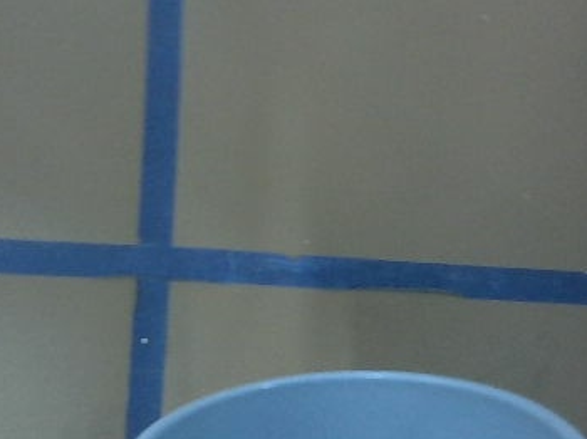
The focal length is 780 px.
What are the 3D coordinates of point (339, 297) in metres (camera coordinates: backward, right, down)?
(-0.227, 0.013, 0.023)

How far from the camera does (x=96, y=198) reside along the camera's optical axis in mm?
222

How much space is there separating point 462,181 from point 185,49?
8.9 cm

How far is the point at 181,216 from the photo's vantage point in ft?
0.734

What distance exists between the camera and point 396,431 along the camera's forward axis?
6.27 inches

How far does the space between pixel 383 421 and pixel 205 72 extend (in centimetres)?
11.5

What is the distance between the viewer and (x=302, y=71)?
227 mm

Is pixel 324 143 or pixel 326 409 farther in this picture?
pixel 324 143

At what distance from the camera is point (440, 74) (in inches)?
9.07

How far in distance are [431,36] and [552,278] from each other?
3.16 inches

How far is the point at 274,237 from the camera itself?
226 mm

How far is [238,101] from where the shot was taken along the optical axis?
8.88 inches

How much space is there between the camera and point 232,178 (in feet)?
0.738

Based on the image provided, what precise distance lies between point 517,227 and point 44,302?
13.9cm

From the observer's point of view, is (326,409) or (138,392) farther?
(138,392)

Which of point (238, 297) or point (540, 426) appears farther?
point (238, 297)

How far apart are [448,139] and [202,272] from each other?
0.269ft

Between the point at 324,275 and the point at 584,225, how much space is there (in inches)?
3.13

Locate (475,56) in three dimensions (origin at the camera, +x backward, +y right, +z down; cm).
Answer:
(-23.1, 5.4, -4.8)

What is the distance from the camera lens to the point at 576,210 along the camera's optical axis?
0.765 feet

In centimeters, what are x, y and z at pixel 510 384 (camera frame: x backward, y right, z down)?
(-23.1, 6.5, 4.9)
